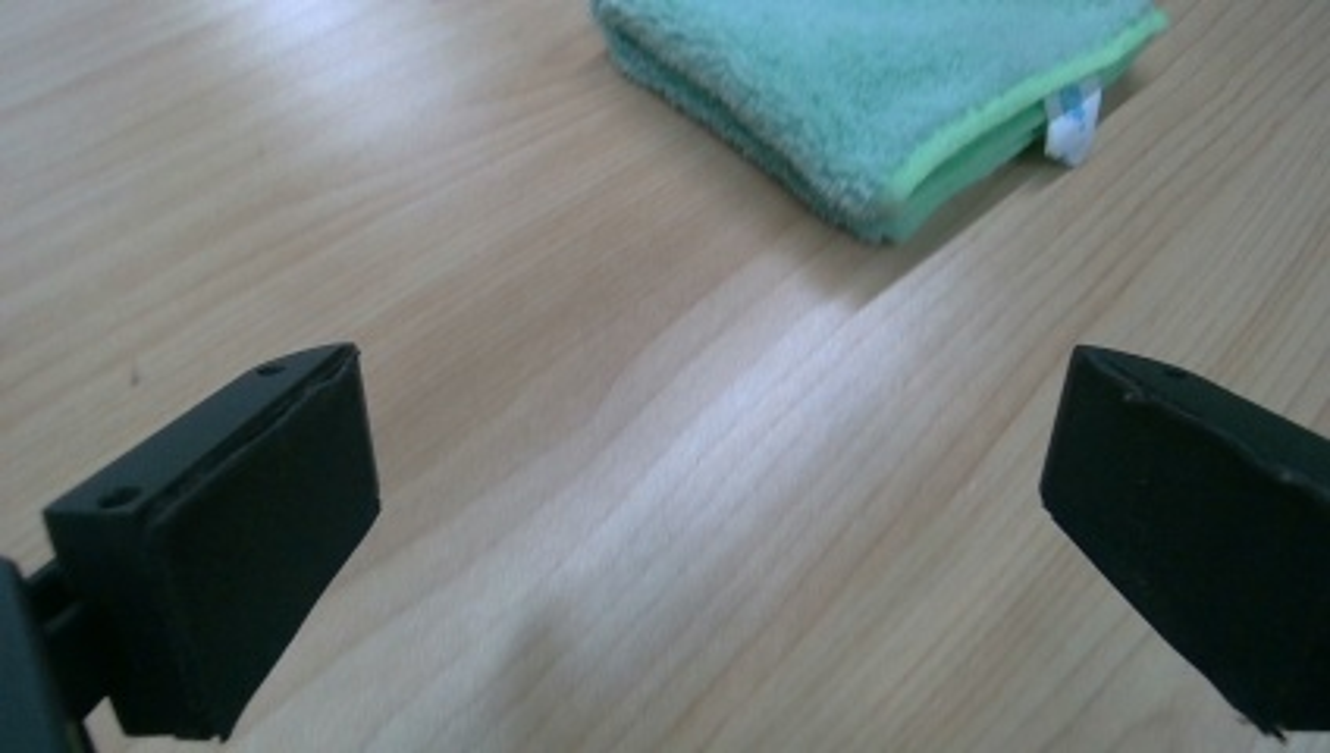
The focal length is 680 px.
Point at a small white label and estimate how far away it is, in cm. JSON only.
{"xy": [1074, 105], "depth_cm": 18.8}
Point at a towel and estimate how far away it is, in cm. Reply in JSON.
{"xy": [873, 95], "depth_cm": 18.1}
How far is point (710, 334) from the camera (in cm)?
17.3
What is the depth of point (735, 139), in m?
0.199
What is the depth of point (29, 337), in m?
0.177
